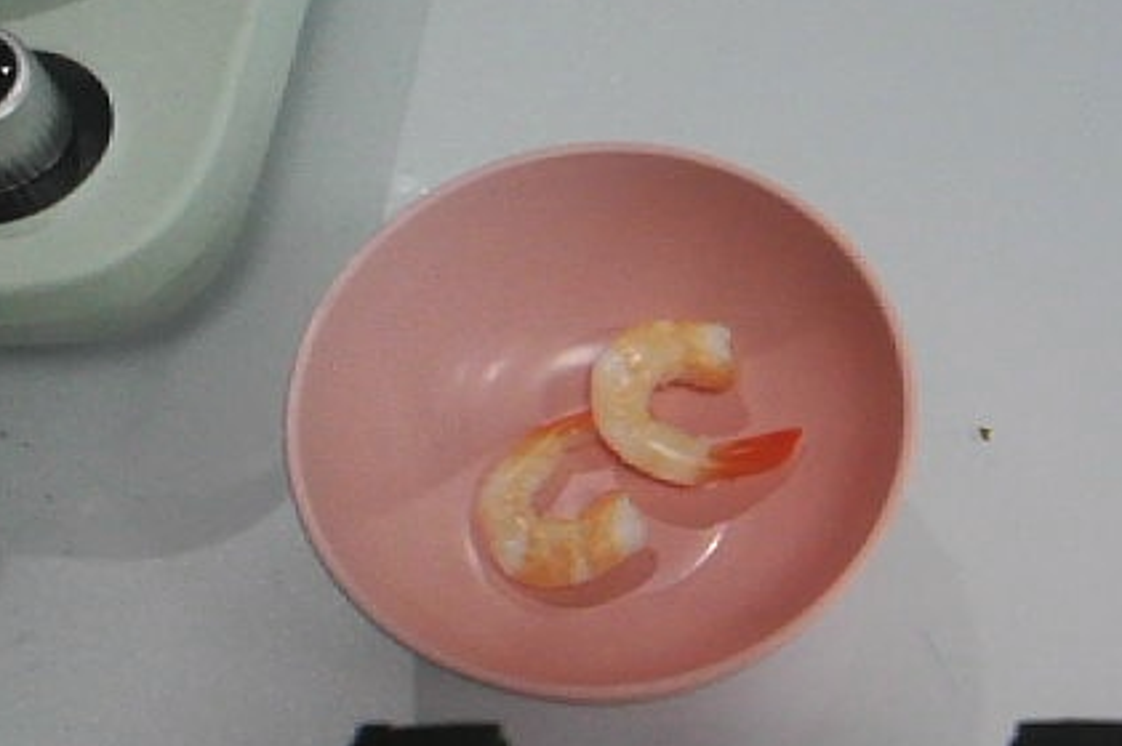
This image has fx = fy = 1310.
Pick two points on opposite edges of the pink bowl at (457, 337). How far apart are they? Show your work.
True span ≈ 13.4 cm
Edges: (286, 423), (912, 423)
Span in pixels = 912 − 286 = 626 px
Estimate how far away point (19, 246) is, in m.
0.297
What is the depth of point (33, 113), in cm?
29.8
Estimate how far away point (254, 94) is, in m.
0.326
